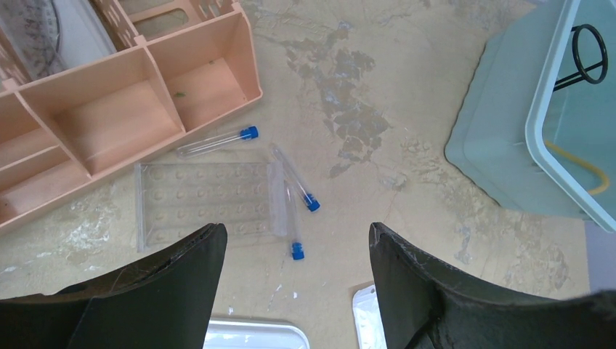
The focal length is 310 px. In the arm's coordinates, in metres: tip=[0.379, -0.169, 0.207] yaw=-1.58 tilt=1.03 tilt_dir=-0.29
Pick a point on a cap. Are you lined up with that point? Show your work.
Cap: pixel (249, 134)
Going straight down, the gripper lands at: (225, 224)
Offset right in the picture ≈ 0.018 m
Offset up in the picture ≈ 0.093 m
Picture right, in the arm's axes = (cos(yaw), sin(yaw)) = (cos(-1.58), sin(-1.58)) = (-0.009, -1.000)
Picture up, in the arm's axes = (-sin(yaw), cos(yaw)) = (1.000, -0.009)
Move = offset right · picture right + offset up · picture up = 0.018 · (-0.009, -1.000) + 0.093 · (1.000, -0.009) = (0.093, -0.019) m
Goal = tip + move = (0.379, -0.169) + (0.093, -0.019) = (0.472, -0.188) m
Distance to move = √(0.093² + (-0.019)²) = 0.095 m
Lined up (within 0.02 m)? 0.095 ≥ 0.02, so no
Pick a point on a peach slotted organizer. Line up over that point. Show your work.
Peach slotted organizer: pixel (91, 119)
Going straight down, the gripper lands at: (225, 224)
Offset right in the picture ≈ -0.118 m
Offset up in the picture ≈ 0.085 m
Picture right, in the arm's axes = (cos(yaw), sin(yaw)) = (cos(-1.58), sin(-1.58)) = (-0.009, -1.000)
Picture up, in the arm's axes = (-sin(yaw), cos(yaw)) = (1.000, -0.009)
Move = offset right · picture right + offset up · picture up = -0.118 · (-0.009, -1.000) + 0.085 · (1.000, -0.009) = (0.086, 0.117) m
Goal = tip + move = (0.379, -0.169) + (0.086, 0.117) = (0.465, -0.052) m
Distance to move = √(0.086² + 0.117²) = 0.145 m
Lined up already (within 0.02 m)? 0.145 ≥ 0.02, so no
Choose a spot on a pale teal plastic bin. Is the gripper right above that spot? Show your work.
Pale teal plastic bin: pixel (514, 115)
Going straight down, the gripper lands at: (225, 224)
Offset right in the picture ≈ 0.301 m
Offset up in the picture ≈ 0.125 m
Picture right, in the arm's axes = (cos(yaw), sin(yaw)) = (cos(-1.58), sin(-1.58)) = (-0.009, -1.000)
Picture up, in the arm's axes = (-sin(yaw), cos(yaw)) = (1.000, -0.009)
Move = offset right · picture right + offset up · picture up = 0.301 · (-0.009, -1.000) + 0.125 · (1.000, -0.009) = (0.122, -0.302) m
Goal = tip + move = (0.379, -0.169) + (0.122, -0.302) = (0.501, -0.471) m
Distance to move = √(0.122² + (-0.302)²) = 0.326 m
Lined up (within 0.02 m)? 0.326 ≥ 0.02, so no
